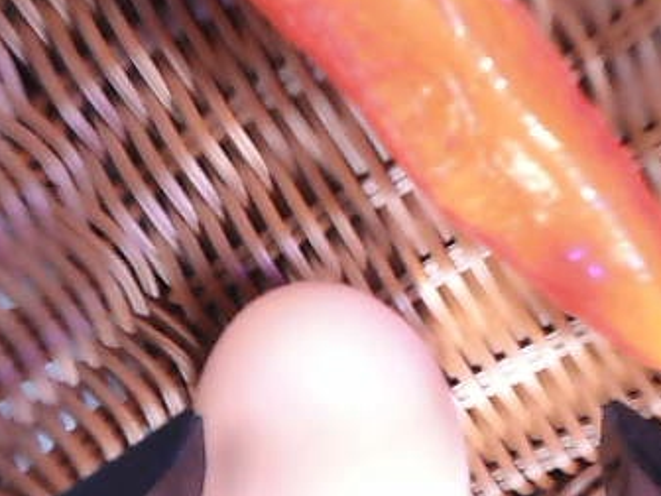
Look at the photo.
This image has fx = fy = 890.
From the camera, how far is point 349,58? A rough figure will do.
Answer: Around 5 in.
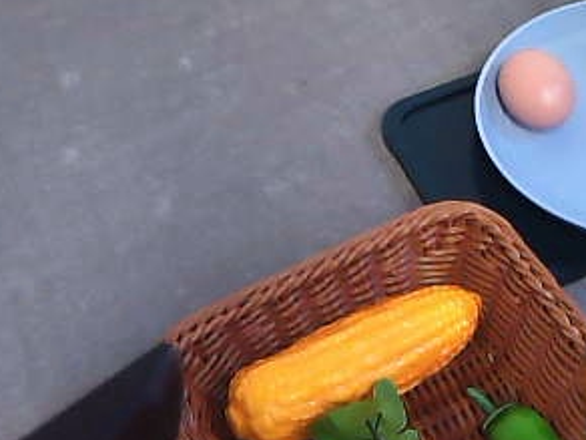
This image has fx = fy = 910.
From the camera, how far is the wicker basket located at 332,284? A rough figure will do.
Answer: Around 19 in.
